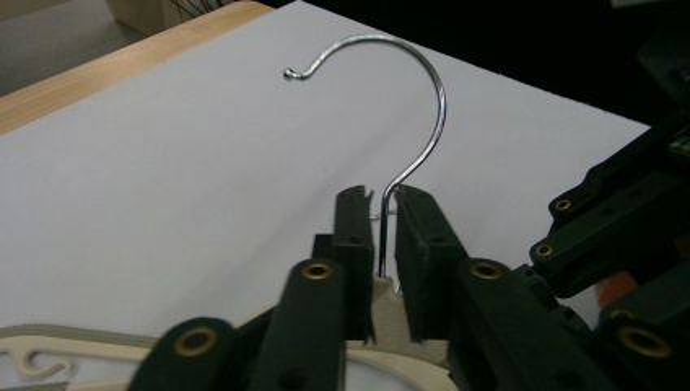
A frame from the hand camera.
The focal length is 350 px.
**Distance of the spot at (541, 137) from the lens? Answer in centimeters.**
About 29.0 centimeters.

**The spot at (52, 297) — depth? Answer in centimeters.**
Somewhere near 19.3 centimeters.

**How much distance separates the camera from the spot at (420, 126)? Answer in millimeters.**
295 millimeters, roughly.

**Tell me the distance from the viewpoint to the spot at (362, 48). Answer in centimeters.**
Depth: 37.5 centimeters.

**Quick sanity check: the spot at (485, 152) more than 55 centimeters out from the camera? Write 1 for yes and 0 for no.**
0

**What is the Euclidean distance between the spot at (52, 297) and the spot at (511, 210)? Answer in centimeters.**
28.3 centimeters or so.

